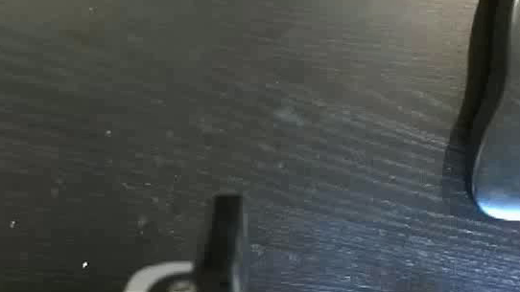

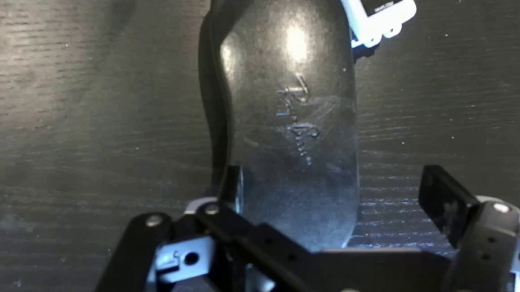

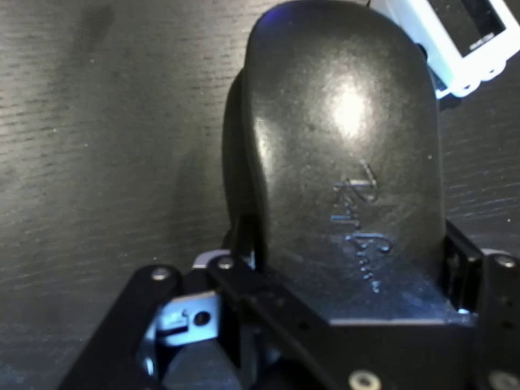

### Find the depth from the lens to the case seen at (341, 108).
It's 14.1 cm away.

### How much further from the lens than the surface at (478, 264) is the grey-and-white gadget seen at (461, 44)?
2.5 cm farther.

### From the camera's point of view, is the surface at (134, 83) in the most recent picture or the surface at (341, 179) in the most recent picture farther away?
The surface at (134, 83) in the most recent picture sits farther back.

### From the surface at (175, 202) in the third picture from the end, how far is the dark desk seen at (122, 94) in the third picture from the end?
Best guess: 7.9 cm.

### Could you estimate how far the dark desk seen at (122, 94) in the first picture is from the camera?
The camera is 45.8 cm from the dark desk seen at (122, 94) in the first picture.

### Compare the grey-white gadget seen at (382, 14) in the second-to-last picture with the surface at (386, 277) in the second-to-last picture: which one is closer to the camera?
Looks like the surface at (386, 277) in the second-to-last picture.

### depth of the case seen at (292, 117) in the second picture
Estimated at 16.4 cm.

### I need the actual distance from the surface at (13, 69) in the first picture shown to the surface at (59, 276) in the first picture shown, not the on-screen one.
Just about 14.0 cm.

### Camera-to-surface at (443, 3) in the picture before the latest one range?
About 21.5 cm.

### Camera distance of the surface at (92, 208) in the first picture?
The depth is 47.3 cm.

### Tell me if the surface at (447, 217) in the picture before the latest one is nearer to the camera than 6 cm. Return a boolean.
false

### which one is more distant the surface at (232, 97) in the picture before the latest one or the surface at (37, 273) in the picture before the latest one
Farther: the surface at (37, 273) in the picture before the latest one

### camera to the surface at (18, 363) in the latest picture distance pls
It's roughly 16.6 cm from the lens.

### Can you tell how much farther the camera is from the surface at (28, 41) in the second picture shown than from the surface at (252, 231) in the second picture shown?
The surface at (28, 41) in the second picture shown sits 9.0 cm further back.

